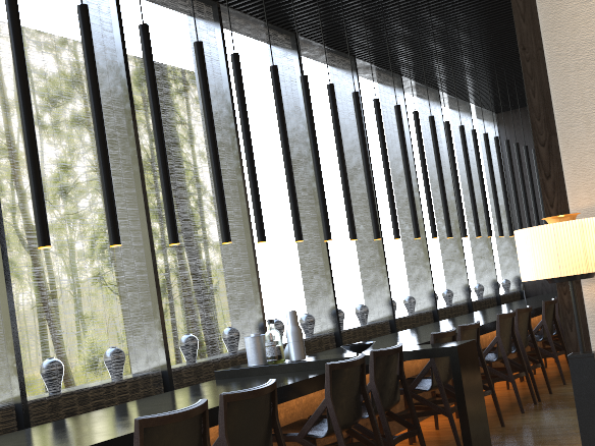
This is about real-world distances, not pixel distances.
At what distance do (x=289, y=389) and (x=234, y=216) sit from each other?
323 cm

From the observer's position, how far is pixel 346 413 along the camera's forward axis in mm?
4819

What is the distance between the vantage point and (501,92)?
47.3ft

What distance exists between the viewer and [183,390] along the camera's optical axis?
5.73 metres

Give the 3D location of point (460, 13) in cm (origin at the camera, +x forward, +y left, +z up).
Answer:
(981, -172, 221)

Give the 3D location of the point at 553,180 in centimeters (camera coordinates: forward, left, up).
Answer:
(399, -111, 18)

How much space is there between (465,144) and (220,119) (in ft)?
10.9

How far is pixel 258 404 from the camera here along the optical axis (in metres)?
3.95

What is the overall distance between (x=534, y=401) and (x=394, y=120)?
5.42m

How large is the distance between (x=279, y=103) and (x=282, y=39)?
3.20 metres

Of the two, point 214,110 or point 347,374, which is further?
point 214,110

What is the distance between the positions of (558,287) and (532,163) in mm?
12393

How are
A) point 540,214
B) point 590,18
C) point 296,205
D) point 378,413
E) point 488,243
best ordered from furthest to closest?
1. point 540,214
2. point 488,243
3. point 296,205
4. point 378,413
5. point 590,18

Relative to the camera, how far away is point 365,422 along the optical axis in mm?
6709

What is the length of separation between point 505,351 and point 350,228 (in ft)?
5.42

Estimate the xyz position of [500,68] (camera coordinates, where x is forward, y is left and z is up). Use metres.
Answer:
(12.75, -2.79, 2.12)

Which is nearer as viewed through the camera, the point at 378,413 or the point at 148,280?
the point at 378,413

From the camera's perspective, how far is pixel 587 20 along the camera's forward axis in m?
3.94

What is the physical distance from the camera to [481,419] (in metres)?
5.64

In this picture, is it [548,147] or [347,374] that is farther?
[347,374]

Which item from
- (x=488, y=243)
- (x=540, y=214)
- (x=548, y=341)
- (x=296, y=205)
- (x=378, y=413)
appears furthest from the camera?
(x=540, y=214)

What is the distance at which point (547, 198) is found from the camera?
3991mm

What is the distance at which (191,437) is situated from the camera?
11.5 feet
